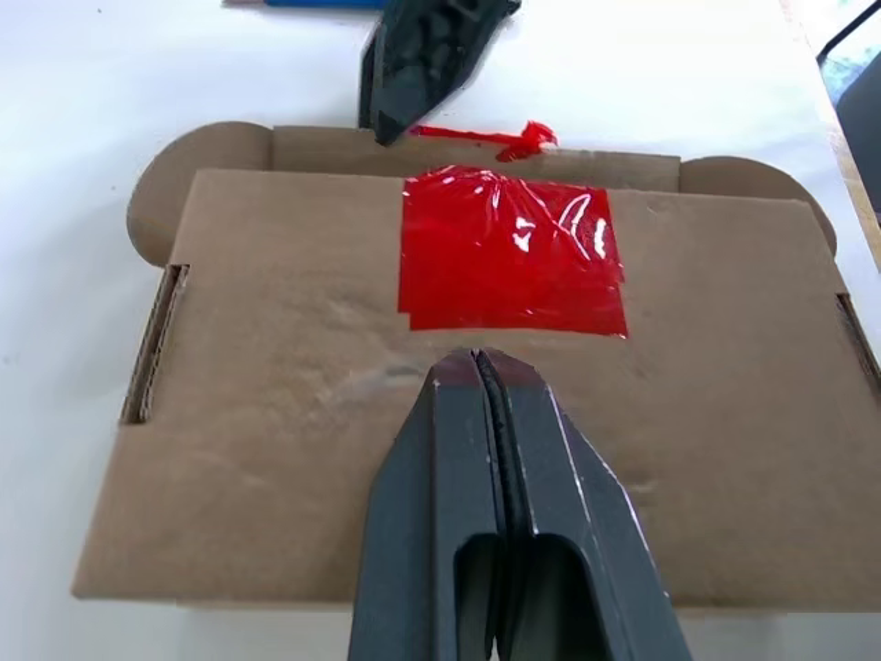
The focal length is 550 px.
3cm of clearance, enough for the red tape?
No.

